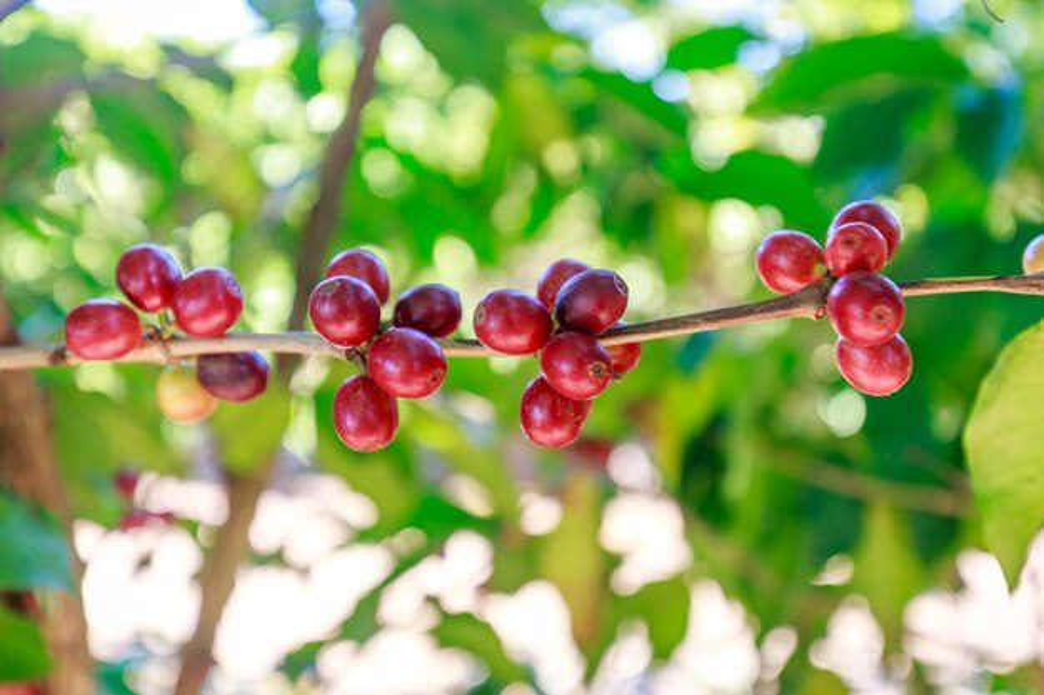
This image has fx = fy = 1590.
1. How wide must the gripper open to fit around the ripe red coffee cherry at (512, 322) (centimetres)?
1.2 cm wide.
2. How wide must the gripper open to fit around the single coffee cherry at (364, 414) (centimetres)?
1.2 cm wide.
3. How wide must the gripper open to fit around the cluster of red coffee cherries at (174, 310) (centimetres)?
3.7 cm wide.
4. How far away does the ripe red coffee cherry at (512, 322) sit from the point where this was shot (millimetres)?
Approximately 287 mm.
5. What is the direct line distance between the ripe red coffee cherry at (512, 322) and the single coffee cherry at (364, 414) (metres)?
I'd say 0.036 m.
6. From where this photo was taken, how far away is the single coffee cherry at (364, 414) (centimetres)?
About 30.1 cm from the camera.
